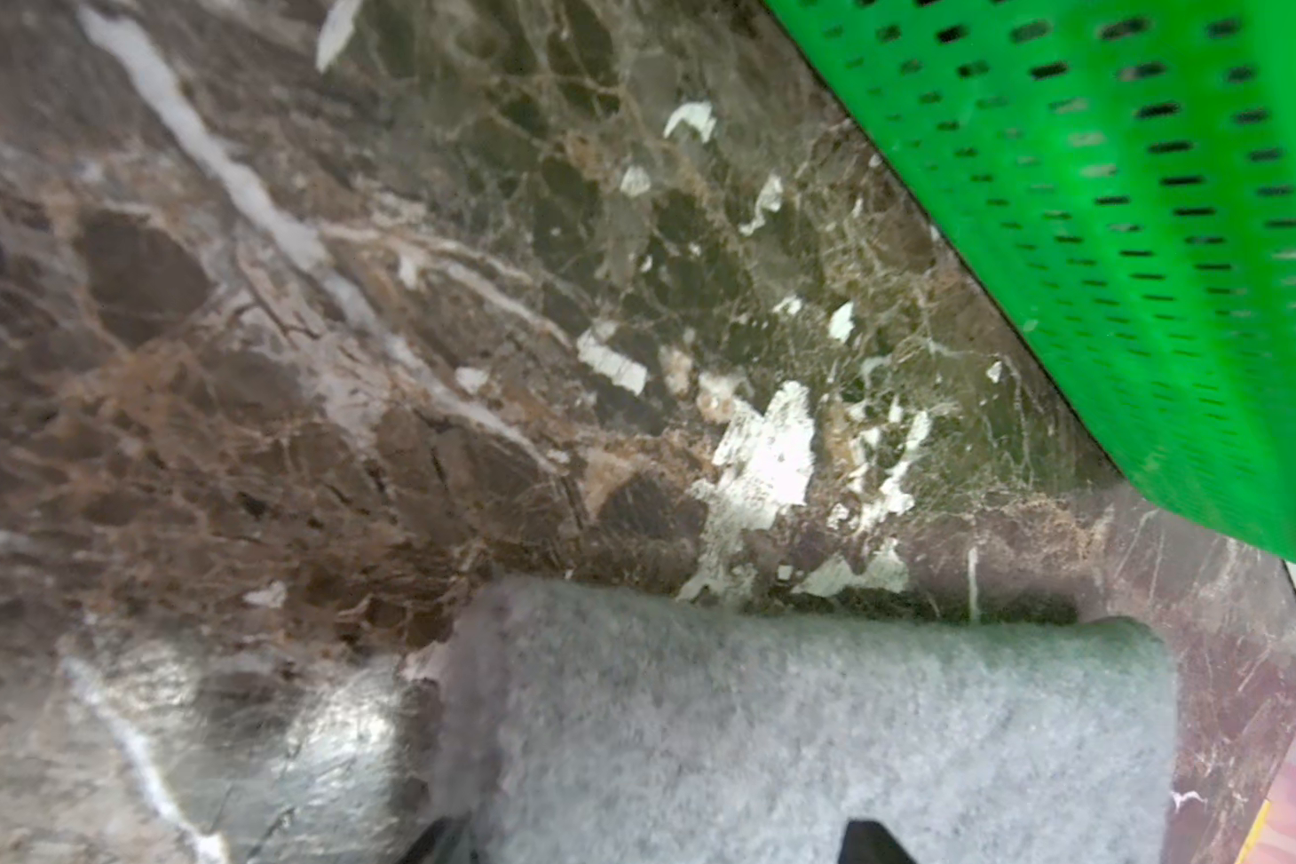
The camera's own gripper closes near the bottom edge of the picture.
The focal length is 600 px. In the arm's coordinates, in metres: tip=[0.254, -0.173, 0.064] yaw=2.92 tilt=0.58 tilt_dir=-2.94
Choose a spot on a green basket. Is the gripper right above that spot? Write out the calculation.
Green basket: at (1181, 157)
Going straight down, the gripper lands at: (590, 757)
Offset right in the picture ≈ 0.086 m
Offset up in the picture ≈ 0.100 m
Picture right, in the arm's axes = (cos(yaw), sin(yaw)) = (cos(2.92), sin(2.92)) = (-0.976, 0.220)
Picture up, in the arm's axes = (-sin(yaw), cos(yaw)) = (-0.220, -0.976)
Move = offset right × picture right + offset up × picture up = 0.086 × (-0.976, 0.220) + 0.100 × (-0.220, -0.976) = (-0.106, -0.079) m
Goal = tip + move = (0.254, -0.173) + (-0.106, -0.079) = (0.148, -0.252) m
Length of the move = √((-0.106)² + (-0.079)²) = 0.132 m
Lined up (within 0.02 m)? 0.132 ≥ 0.02, so no
